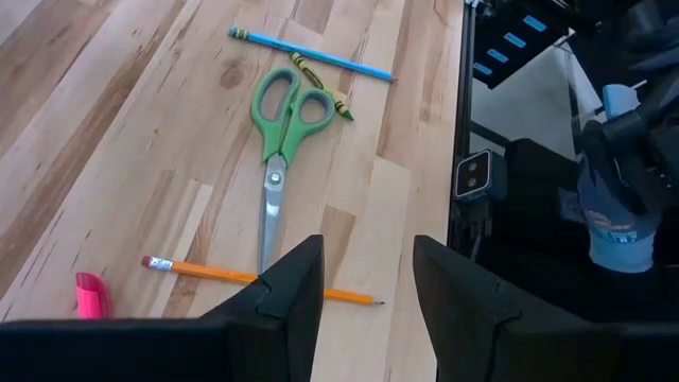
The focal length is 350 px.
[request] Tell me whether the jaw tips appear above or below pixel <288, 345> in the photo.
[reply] above
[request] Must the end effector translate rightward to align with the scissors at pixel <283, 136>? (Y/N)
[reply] N
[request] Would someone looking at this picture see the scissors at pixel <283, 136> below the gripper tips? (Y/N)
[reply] N
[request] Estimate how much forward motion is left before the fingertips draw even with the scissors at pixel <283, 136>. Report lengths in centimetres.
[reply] 21.4
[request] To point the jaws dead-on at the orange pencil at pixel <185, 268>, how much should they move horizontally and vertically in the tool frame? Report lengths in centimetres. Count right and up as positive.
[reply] (-12.3, -7.9)
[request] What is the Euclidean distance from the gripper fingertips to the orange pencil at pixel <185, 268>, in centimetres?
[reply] 18.6
